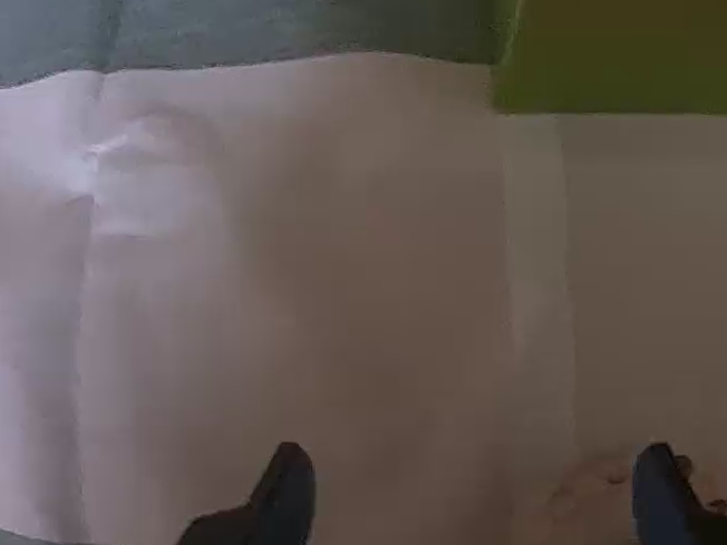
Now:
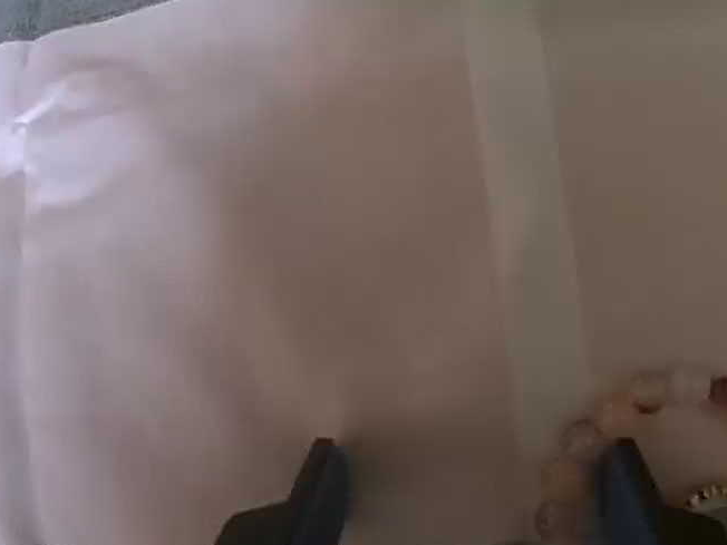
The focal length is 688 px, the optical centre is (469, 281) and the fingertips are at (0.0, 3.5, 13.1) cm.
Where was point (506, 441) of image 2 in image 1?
[500, 491]
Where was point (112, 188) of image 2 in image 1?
[179, 231]
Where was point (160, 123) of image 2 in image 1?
[227, 179]
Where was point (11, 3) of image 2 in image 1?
[84, 35]
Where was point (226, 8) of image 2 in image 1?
[296, 86]
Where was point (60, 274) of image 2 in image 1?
[123, 301]
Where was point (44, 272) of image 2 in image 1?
[106, 296]
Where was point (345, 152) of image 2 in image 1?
[396, 233]
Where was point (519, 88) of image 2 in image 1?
[539, 198]
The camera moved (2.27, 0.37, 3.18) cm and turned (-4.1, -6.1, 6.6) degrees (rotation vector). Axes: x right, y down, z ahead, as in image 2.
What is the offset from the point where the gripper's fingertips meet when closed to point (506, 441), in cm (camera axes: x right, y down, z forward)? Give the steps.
Same point in image 1: (500, 491)
Lens distortion: small
With the camera's turn undone = (500, 491) rotated by (4.1, 6.1, -6.6) degrees = (594, 431)
Disparity in x = 594 - 506 = 88 px
Pixels from centre = 594 - 469 = 125 px
Depth = (focal length × move right - pixels from centre × move ahead) / disparity = (688 × 2.27 - 125 × 3.18) / 88 = (1561.76 - 397.5) / 88 = 1164.26 / 88 = 13.2 cm
Right of the camera = (x - centre x) × depth / focal length = (506 - 469) × 13.2 / 688 = 0.7 cm
Down from the camera = (y - centre y) × depth / focal length = (441 - 281) × 13.2 / 688 = 3.1 cm
Offset = (right, down, depth) - fingertips = (0.7, 3.1, 13.2) - (0.0, 3.5, 13.1) = (0.7, -0.4, 0.1) cm
Would the fingertips close on that exact spot? yes
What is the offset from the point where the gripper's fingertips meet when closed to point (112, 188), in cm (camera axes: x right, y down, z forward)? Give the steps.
Same point in image 1: (179, 231)
Lens distortion: too large to triangulate
Depth ≈ 13.9 cm
Right of the camera ≈ -8.1 cm
Down from the camera ≈ -2.1 cm
Offset = (right, down, depth) - fingertips = (-8.1, -2.1, 13.9) - (0.0, 3.5, 13.1) = (-8.1, -5.6, 0.8) cm
Would the fingertips close on that exact spot? no
